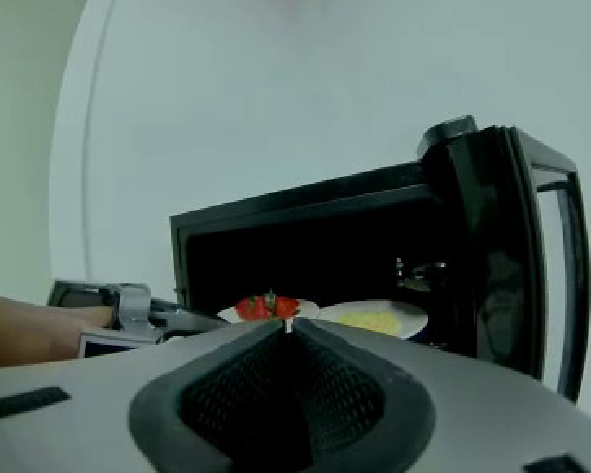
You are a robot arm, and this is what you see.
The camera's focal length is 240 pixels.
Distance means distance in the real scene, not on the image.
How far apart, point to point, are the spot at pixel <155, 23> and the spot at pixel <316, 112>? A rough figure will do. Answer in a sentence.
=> As the crow flies, the spot at pixel <155, 23> to the spot at pixel <316, 112> is 81 centimeters.
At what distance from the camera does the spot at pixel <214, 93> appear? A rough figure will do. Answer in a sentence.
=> Along the camera's viewing axis, the spot at pixel <214, 93> is 81 centimeters out.
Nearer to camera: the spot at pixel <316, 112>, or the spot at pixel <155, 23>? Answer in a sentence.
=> Between the spot at pixel <316, 112> and the spot at pixel <155, 23>, the lens is nearest to the spot at pixel <155, 23>.
